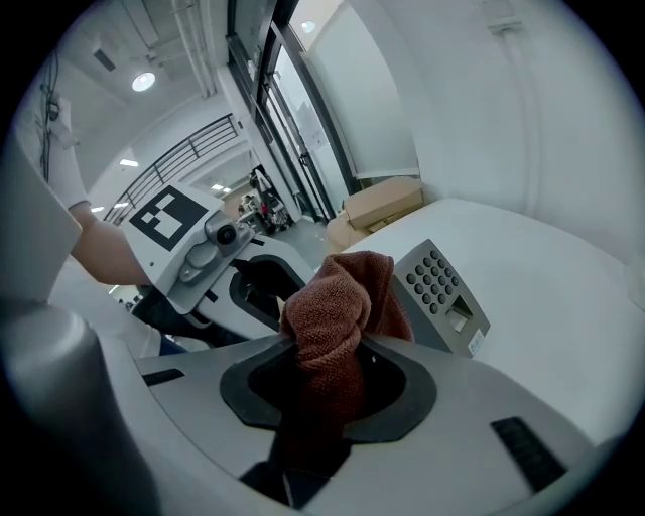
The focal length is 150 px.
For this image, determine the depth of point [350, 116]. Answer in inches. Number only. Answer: 36.2
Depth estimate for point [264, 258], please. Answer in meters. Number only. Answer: 0.140
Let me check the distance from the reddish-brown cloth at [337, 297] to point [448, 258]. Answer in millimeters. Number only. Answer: 286
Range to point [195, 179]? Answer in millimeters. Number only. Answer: 3346
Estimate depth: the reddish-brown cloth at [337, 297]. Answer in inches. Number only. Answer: 3.6
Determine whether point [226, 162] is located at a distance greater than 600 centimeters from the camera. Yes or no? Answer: no
